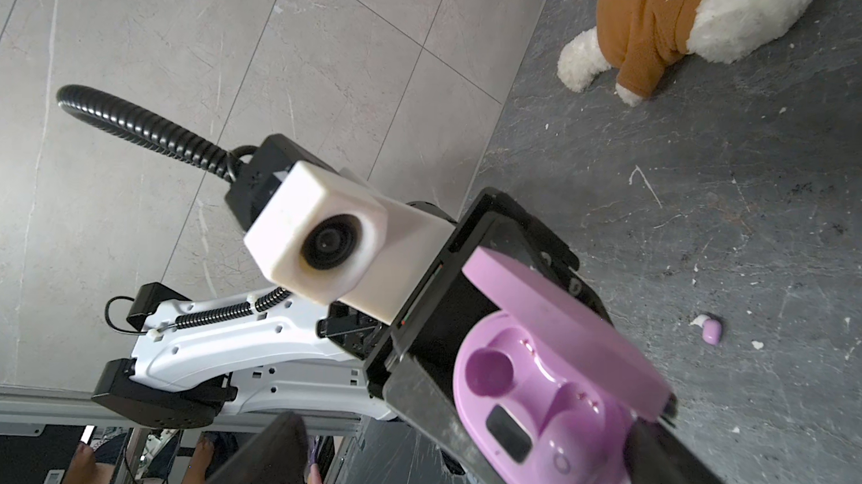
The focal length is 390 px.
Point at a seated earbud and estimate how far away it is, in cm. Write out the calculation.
Pixel: (564, 455)
Opposite edges: (541, 454), (603, 454)
Apparent span = 603 - 541 = 62 px
Physical span ≈ 1.6 cm
Depth = focal length · physical span / apparent span = 390 · 1.6 / 62 = 10.1 cm
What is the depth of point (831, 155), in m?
0.348
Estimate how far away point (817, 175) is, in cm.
35.1
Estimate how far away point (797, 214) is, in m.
0.353
